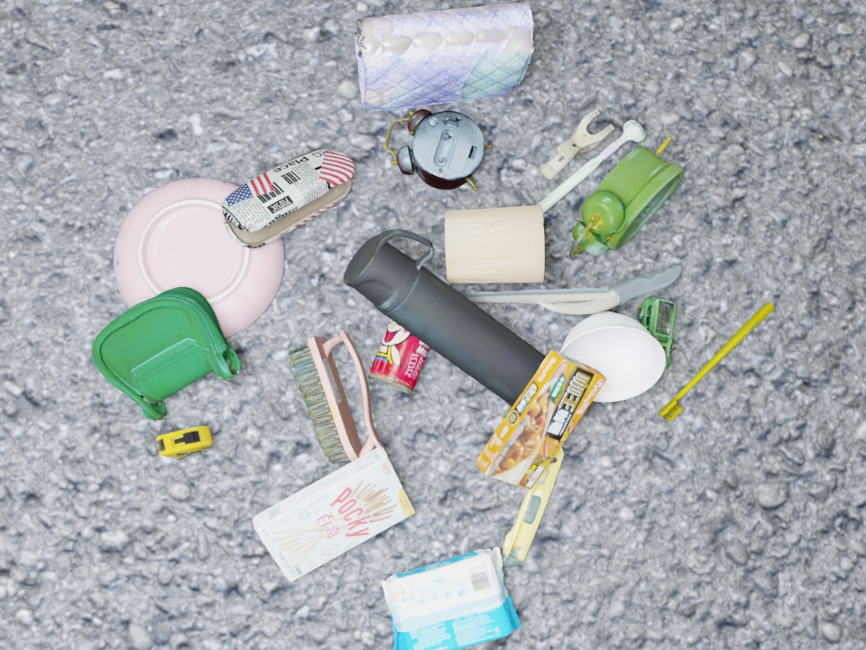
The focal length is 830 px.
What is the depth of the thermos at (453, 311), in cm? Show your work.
Edges: (361, 244), (536, 371)
True span across the view ≈ 22.7 cm
Apparent span = √((536 − 361)² + (371 − 244)²) = 216 px
Depth = focal length × true span / apparent span = 830 × 22.7 / 216 = 87.2 cm
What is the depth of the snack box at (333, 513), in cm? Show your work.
Edges: (268, 552), (399, 479)
True span across the view ≈ 16.1 cm
Apparent span = √((399 − 268)² + (552 − 479)²) = 150 px
Depth = focal length × true span / apparent span = 830 × 16.1 / 150 = 89.1 cm
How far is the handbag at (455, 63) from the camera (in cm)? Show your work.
Edges: (357, 66), (533, 49)
True span across the view ≈ 19.9 cm
Apparent span = √((533 − 357)² + (66 − 49)²) = 177 px
Depth = focal length × true span / apparent span = 830 × 19.9 / 177 = 93.3 cm
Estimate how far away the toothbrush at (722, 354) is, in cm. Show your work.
Edges: (774, 305), (663, 418)
True span across the view ≈ 18.5 cm
Apparent span = √((774 − 663)² + (418 − 305)²) = 158 px
Depth = focal length × true span / apparent span = 830 × 18.5 / 158 = 97.2 cm
